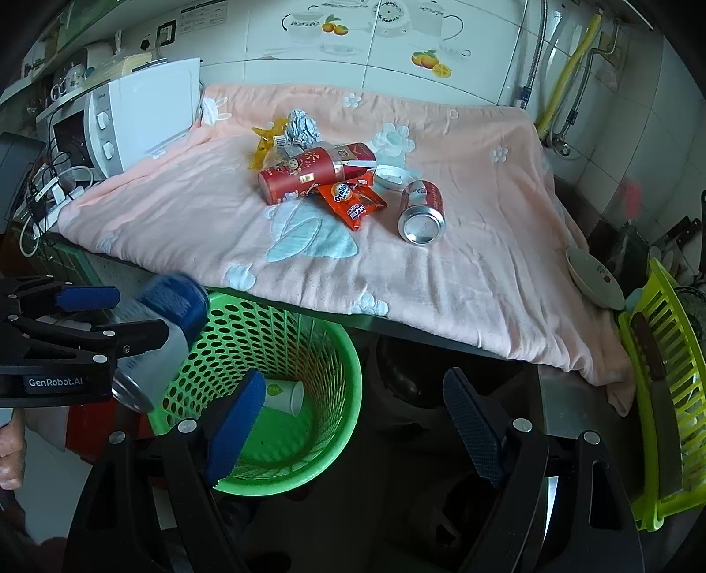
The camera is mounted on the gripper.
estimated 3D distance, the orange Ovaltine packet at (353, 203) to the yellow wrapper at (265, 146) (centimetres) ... 21.9
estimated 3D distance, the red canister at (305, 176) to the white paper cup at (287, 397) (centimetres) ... 36.0
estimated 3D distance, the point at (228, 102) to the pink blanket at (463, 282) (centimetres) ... 72.1
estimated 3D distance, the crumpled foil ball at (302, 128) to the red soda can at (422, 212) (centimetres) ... 33.0
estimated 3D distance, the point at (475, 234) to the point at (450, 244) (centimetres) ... 7.7
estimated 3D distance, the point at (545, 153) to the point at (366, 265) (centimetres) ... 60.7
